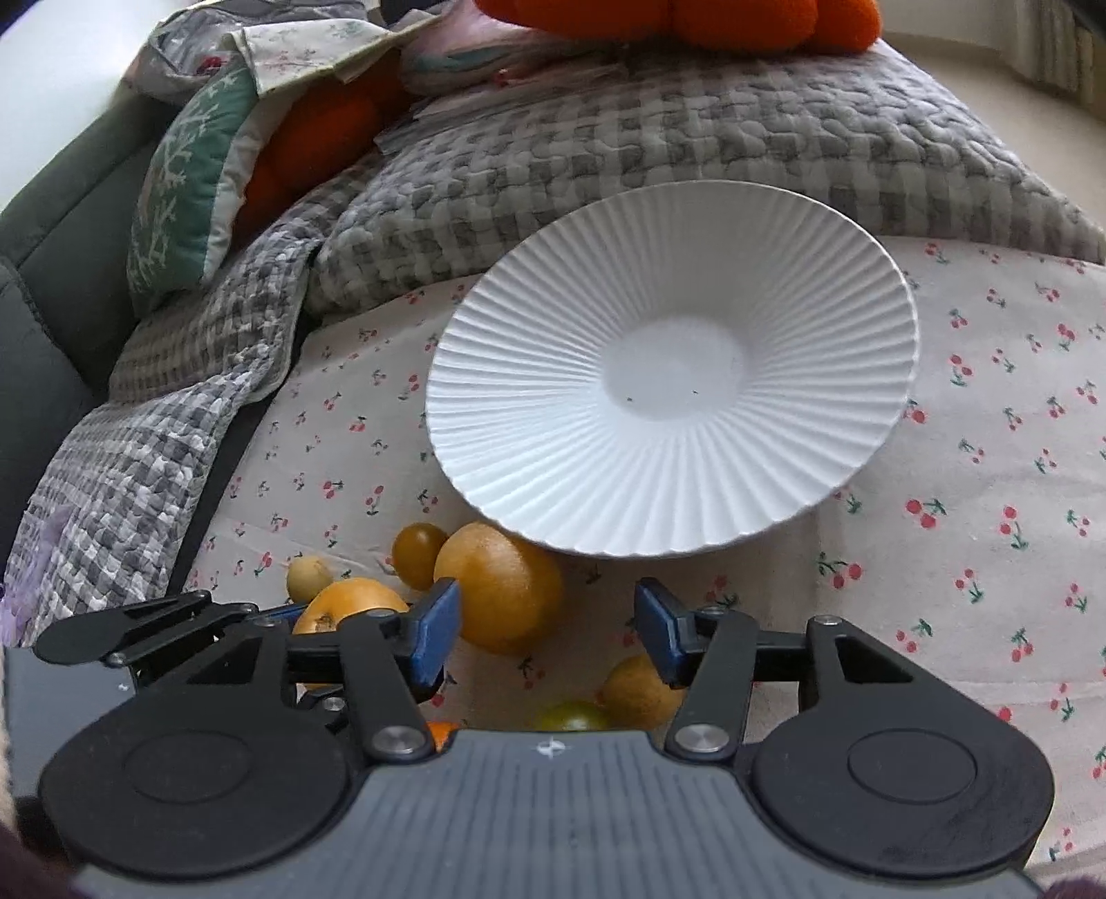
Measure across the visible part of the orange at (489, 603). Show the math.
Physical size ≈ 3.5 cm
Opposite edges: (472, 644), (517, 538)
Apparent size = √((517 - 472)² + (644 - 538)²) = 115 px
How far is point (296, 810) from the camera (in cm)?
4.0
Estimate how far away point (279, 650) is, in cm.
7.6
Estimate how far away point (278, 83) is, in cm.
35.4
